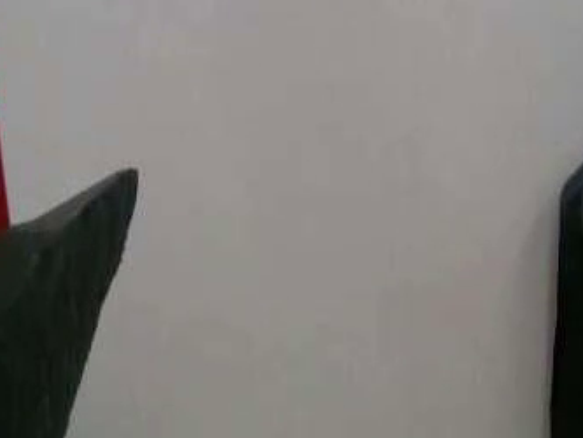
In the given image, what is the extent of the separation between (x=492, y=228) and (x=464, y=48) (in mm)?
107

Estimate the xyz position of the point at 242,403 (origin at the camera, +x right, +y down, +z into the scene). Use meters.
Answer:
(-0.040, 0.119, 0.495)

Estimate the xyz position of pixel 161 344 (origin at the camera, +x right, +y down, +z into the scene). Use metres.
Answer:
(-0.110, 0.080, 0.495)

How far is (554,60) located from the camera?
1.331 feet

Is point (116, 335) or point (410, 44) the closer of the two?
point (410, 44)

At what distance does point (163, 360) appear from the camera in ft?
1.632

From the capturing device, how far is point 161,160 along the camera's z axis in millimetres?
462

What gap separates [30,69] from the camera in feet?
1.514

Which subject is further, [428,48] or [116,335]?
[116,335]

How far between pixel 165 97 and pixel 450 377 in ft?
0.941

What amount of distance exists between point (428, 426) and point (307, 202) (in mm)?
175

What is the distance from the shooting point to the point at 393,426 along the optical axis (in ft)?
1.576

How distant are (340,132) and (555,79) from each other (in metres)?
0.162

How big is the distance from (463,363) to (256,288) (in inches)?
6.89

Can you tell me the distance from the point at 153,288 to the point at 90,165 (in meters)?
0.092

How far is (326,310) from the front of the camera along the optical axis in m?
0.469

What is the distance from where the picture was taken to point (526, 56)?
40.8cm

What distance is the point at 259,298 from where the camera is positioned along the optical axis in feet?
1.556

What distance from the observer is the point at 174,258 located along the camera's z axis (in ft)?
1.567

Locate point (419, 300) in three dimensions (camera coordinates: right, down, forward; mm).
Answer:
(105, 49, 456)

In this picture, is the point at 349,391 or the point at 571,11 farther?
the point at 349,391
